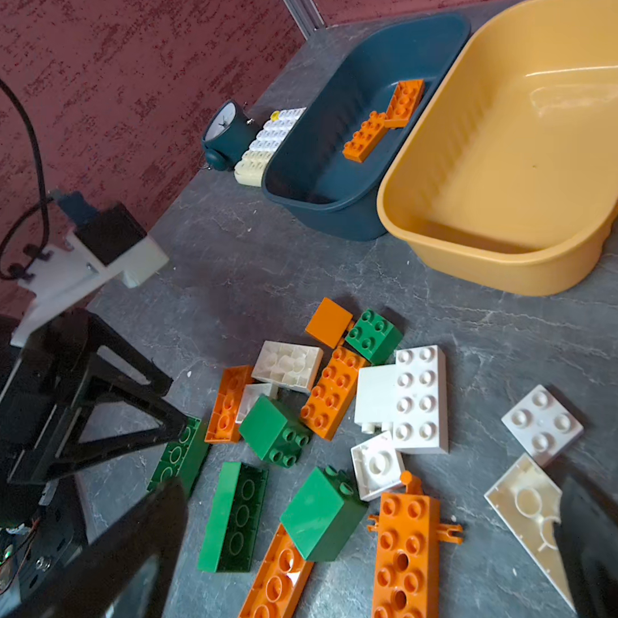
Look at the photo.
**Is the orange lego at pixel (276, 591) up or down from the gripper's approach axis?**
You'd move down.

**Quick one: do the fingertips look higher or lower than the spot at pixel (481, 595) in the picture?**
In the picture, the fingertips appear higher than the spot at pixel (481, 595).

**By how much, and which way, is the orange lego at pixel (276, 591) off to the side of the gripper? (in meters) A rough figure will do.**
Something like 0.06 m to the left.

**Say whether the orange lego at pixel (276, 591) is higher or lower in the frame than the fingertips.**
The orange lego at pixel (276, 591) is lower in the frame.

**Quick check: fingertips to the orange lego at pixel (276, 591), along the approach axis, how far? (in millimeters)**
77 mm.

